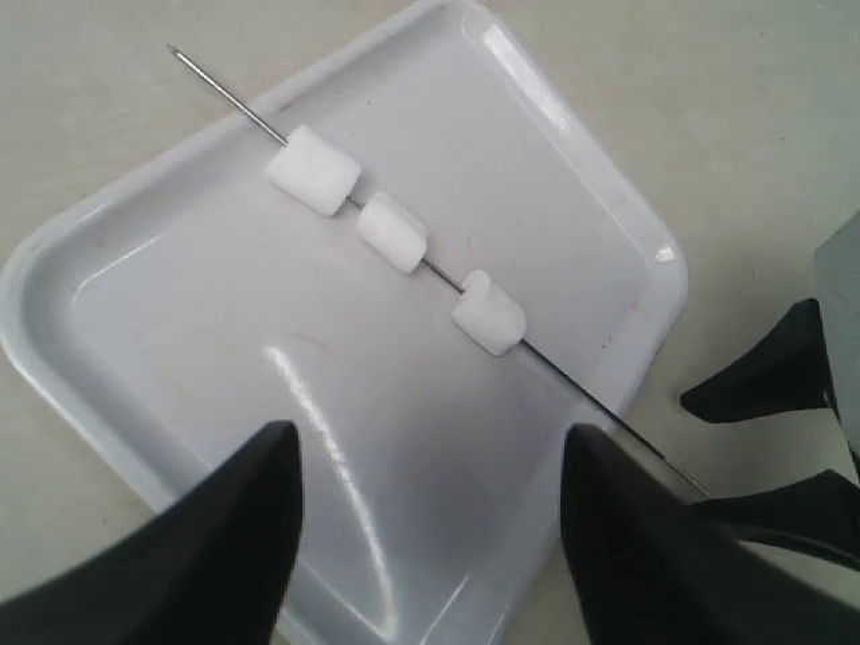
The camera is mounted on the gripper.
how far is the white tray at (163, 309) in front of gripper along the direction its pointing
Roughly 9.6 centimeters.
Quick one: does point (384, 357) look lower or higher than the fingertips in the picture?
In the picture, point (384, 357) appears higher than the fingertips.
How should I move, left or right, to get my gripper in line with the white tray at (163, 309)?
Looks like left.
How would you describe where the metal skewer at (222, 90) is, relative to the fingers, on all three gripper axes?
Go 7.9 centimeters to the left, 5.5 centimeters up and 15.8 centimeters forward.
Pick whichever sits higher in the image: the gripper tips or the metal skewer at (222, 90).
In the image, the metal skewer at (222, 90) appears higher than the gripper tips.
